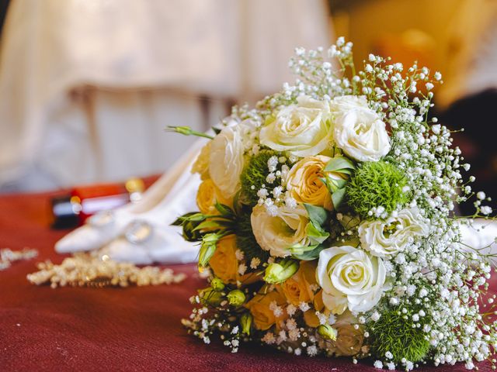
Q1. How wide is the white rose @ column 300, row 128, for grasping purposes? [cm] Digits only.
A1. 5.9

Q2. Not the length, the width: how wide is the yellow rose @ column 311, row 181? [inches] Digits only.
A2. 1.8

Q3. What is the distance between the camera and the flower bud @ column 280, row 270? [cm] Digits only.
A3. 64.4

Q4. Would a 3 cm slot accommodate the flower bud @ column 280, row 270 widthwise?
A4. yes

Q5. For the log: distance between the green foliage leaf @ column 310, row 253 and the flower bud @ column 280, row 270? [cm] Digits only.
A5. 2.7

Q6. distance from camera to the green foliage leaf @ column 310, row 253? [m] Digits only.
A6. 0.648

